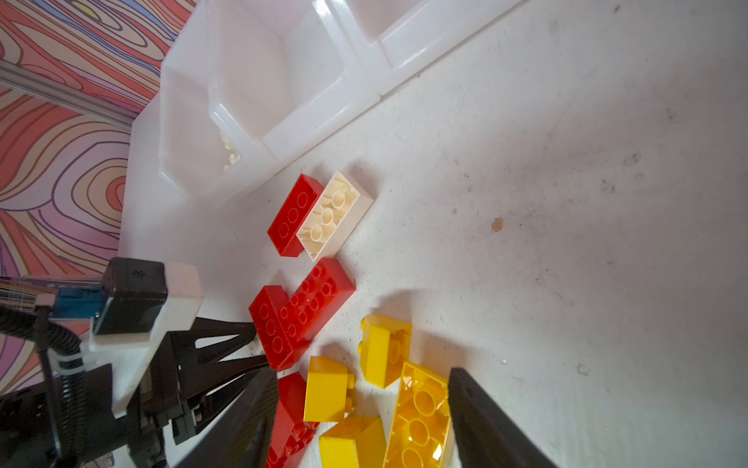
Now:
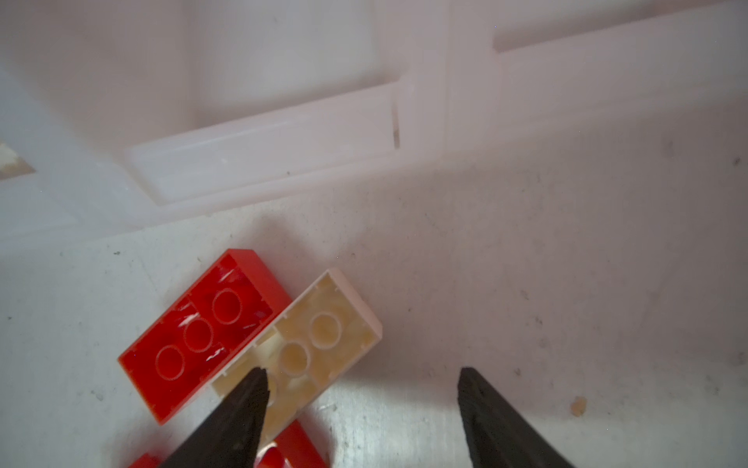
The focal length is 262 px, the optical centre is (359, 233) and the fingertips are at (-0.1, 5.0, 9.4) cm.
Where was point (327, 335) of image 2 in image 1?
[339, 202]
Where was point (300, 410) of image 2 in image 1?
[337, 252]
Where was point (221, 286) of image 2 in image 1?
[300, 191]
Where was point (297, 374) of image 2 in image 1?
[327, 223]
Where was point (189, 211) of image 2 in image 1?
[285, 159]
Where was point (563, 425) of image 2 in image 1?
[488, 239]
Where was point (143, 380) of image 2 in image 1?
[275, 239]
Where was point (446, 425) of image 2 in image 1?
[413, 252]
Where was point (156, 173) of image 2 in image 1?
[272, 144]
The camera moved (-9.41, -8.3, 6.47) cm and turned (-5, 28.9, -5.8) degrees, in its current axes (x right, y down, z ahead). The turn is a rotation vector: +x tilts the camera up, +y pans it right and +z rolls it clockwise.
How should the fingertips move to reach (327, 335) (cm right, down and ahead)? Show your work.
Same point in image 1: (339, 202)
Lens distortion: small
Without the rotation = (339, 202) rotated by (5, -28.9, 5.8) degrees = (191, 160)
Disparity in y = 160 - 335 = -175 px
Pixels from centre = 160 - 233 = -73 px
Depth = (focal length · move down - pixels from centre · move ahead) / disparity = (262 · (-8.3) - (-73) · 6.47) / (-175) = (-2174.6 - (-472.31)) / (-175) = -1702.29 / (-175) = 9.7 cm
Right of the camera ≈ -1.2 cm
Down from the camera ≈ 3.5 cm
Offset = (right, down, depth) - fingertips = (-1.2, 3.5, 9.7) - (-0.1, 5.0, 9.4) = (-1.1, -1.5, 0.3) cm
Between the fingers? maybe
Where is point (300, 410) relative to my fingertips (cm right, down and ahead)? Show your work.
Same point in image 1: (337, 252)
Lens distortion: small
Without the rotation = (337, 252) rotated by (5, -28.9, 5.8) degrees = (184, 220)
Disparity in y = 220 - 410 = -190 px
Pixels from centre = 220 - 233 = -13 px
Depth = (focal length · move down - pixels from centre · move ahead) / disparity = (262 · (-8.3) - (-13) · 6.47) / (-190) = (-2174.6 - (-84.11)) / (-190) = -2090.49 / (-190) = 11.0 cm
Right of the camera ≈ -2.4 cm
Down from the camera ≈ 7.0 cm
Offset = (right, down, depth) - fingertips = (-2.4, 7.0, 11.0) - (-0.1, 5.0, 9.4) = (-2.3, 2.0, 1.6) cm
Between the fingers? no
